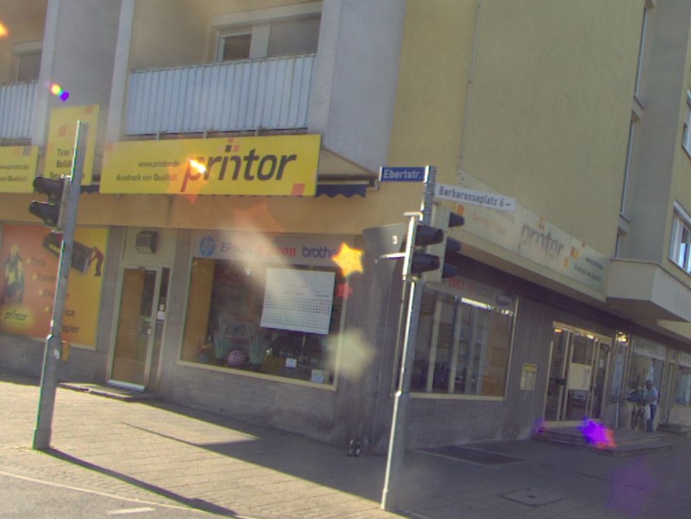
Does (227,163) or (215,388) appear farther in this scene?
(215,388)

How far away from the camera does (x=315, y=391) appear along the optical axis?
11.7 meters

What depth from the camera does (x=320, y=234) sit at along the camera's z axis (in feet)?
39.0

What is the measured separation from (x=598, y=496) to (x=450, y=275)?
434 cm

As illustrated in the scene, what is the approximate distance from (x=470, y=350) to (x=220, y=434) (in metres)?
5.38

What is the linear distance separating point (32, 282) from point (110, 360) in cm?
284

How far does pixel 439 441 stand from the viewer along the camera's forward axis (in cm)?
1287

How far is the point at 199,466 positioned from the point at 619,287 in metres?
10.7

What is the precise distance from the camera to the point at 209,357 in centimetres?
1353

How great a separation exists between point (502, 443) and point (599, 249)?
4352mm

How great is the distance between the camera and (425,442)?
12431mm

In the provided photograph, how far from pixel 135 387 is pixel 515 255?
7.03 m

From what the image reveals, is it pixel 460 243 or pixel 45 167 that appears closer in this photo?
pixel 460 243

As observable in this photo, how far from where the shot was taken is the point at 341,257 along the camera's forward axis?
11782mm

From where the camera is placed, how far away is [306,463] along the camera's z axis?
983cm

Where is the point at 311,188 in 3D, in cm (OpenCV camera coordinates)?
(-40, -85, 1009)

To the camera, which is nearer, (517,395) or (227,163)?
(227,163)

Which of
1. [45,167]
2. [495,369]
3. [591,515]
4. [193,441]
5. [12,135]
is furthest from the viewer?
[495,369]

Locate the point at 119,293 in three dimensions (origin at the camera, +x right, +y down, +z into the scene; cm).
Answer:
(-404, 64, 1461)

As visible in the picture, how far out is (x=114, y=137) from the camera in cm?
1255

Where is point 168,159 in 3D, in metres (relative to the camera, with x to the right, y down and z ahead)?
(-2.49, -1.34, 11.70)

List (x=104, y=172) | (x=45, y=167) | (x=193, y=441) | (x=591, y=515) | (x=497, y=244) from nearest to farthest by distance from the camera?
(x=591, y=515)
(x=193, y=441)
(x=497, y=244)
(x=104, y=172)
(x=45, y=167)

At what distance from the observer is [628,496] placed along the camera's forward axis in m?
10.5
